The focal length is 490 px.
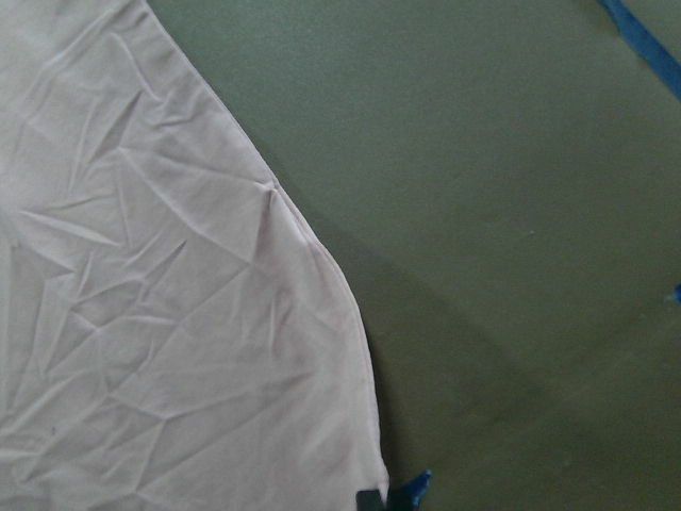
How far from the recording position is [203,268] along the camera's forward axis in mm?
217

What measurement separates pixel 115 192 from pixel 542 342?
0.198 meters

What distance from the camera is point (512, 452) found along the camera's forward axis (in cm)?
19.5

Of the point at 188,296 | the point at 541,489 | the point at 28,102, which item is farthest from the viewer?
the point at 28,102

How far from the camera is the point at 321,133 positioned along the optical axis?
21.9 cm

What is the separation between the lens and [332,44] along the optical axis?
0.735 feet

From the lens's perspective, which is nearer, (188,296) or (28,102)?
(188,296)

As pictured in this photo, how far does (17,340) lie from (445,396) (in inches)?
7.54

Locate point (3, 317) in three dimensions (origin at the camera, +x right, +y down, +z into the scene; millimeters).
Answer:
(-155, 29, 225)

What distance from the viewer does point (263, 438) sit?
205mm

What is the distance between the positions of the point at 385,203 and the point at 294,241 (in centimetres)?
4.3

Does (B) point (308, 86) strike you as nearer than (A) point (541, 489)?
No

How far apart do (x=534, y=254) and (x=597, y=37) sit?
9.9 centimetres

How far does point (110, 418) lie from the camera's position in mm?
214

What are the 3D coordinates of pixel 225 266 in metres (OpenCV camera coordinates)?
(-0.051, 0.006, 0.216)

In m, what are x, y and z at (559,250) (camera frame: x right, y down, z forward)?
(0.089, -0.001, 0.202)

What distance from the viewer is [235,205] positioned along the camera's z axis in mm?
218

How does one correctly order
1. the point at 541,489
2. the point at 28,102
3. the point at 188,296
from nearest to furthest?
1. the point at 541,489
2. the point at 188,296
3. the point at 28,102

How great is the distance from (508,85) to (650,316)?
112 mm

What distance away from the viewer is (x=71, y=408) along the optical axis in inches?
8.52

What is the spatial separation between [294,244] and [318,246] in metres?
0.011

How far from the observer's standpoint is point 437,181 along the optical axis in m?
0.211
